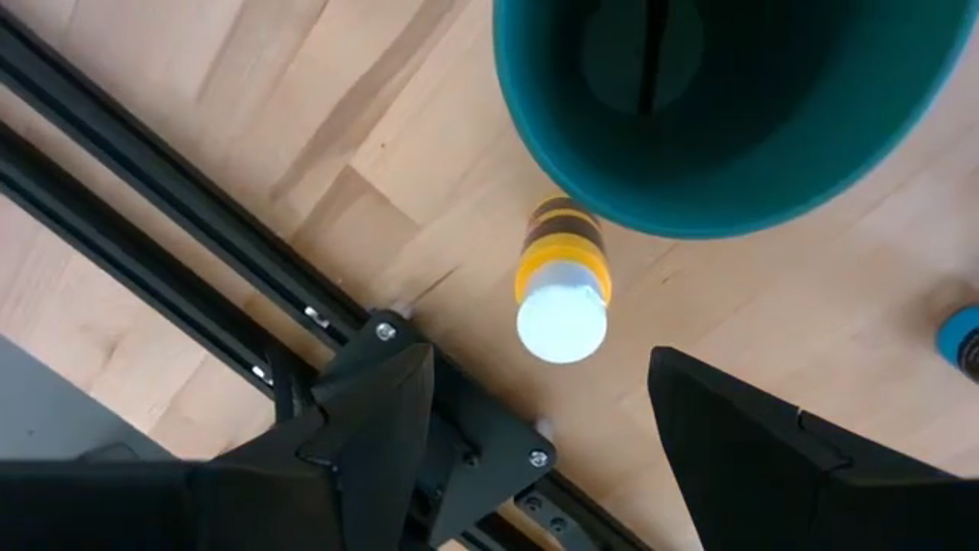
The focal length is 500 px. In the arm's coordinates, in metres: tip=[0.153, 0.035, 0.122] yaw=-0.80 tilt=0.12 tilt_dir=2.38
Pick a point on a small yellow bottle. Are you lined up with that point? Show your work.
Small yellow bottle: pixel (562, 285)
Going straight down, the gripper lands at: (545, 298)
Offset right in the picture: about 0.004 m
Offset up in the picture: about 0.003 m
Picture right, in the arm's axes = (cos(yaw), sin(yaw)) = (cos(-0.80), sin(-0.80)) = (0.697, -0.717)
Picture up, in the arm's axes = (-sin(yaw), cos(yaw)) = (0.717, 0.697)
Move = offset right * picture right + offset up * picture up = 0.004 * (0.697, -0.717) + 0.003 * (0.717, 0.697) = (0.005, -0.001) m
Goal = tip + move = (0.153, 0.035) + (0.005, -0.001) = (0.158, 0.034) m
Distance to move = sqrt(0.005^2 + (-0.001)^2) = 0.005 m
Lined up (within 0.02 m)? 0.005 < 0.02, so yes
